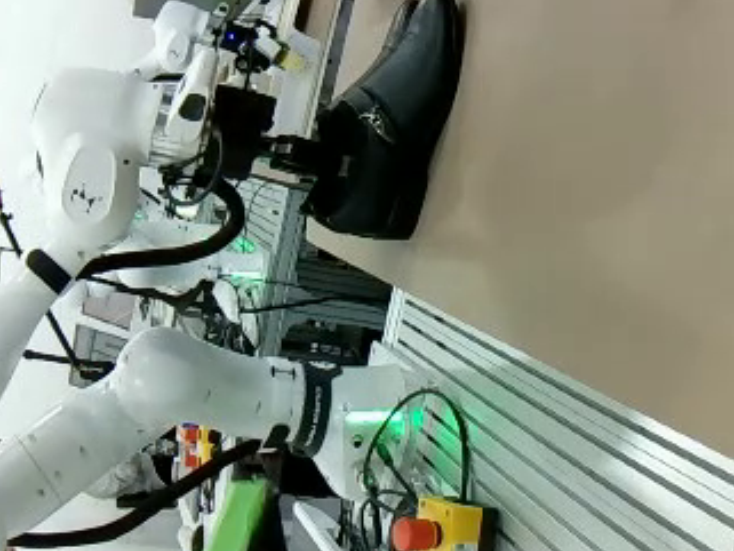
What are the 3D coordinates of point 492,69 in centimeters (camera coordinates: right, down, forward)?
(11.2, -18.8, 73.4)

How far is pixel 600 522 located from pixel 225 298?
1.666 metres

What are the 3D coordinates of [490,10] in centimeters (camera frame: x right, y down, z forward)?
(11.4, -25.5, 76.3)

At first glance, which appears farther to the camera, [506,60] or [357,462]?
[357,462]

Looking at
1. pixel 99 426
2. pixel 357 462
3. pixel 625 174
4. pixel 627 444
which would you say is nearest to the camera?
pixel 625 174

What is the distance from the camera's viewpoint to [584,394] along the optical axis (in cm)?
75.3

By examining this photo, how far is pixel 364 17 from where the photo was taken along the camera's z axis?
3.891 ft

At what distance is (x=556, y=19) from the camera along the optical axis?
2.076 ft

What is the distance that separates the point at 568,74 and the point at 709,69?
166 millimetres

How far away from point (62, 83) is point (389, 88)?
0.333 m

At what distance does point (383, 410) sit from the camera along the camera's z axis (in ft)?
3.613

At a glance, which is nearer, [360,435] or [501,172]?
[501,172]

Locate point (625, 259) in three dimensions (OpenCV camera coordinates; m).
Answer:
(0.162, -0.010, 0.503)

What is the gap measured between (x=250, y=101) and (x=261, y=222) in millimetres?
1528

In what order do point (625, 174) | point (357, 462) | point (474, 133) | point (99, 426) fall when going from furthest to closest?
point (357, 462)
point (99, 426)
point (474, 133)
point (625, 174)

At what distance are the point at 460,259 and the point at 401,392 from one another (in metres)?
0.434

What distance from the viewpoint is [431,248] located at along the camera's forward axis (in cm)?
80.5

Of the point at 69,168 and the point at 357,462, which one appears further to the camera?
the point at 357,462

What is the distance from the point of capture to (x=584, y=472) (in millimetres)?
733

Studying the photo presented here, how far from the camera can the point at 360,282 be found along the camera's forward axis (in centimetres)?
223.5

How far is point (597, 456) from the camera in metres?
0.718

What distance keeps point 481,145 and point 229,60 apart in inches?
10.82

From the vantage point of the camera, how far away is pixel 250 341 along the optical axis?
85.81 inches
